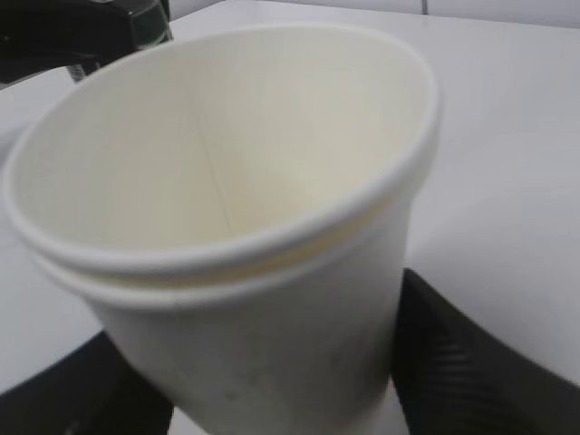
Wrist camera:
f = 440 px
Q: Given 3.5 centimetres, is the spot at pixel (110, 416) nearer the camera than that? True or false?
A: false
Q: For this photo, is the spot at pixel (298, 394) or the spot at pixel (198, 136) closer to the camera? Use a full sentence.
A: Depth-wise, of the spot at pixel (298, 394) and the spot at pixel (198, 136), the nearer is the spot at pixel (298, 394).
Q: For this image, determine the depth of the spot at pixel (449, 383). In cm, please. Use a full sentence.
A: From the viewpoint of this photo, the spot at pixel (449, 383) is 7.9 centimetres away.
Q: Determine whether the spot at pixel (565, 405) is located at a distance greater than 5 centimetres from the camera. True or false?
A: true
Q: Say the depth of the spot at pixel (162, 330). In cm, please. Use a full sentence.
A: Seen from the camera, the spot at pixel (162, 330) lies at a depth of 6.2 centimetres.
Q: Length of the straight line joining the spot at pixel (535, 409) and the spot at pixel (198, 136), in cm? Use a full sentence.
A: The estimated distance from the spot at pixel (198, 136) to the spot at pixel (535, 409) is 8.9 centimetres.
